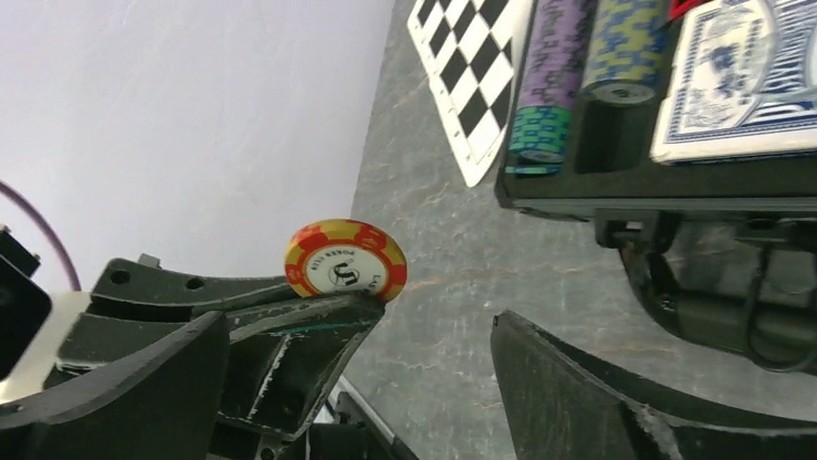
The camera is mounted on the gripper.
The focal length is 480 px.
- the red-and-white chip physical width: 3.8 centimeters
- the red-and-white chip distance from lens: 15.1 centimeters
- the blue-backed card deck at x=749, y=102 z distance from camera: 17.6 centimeters
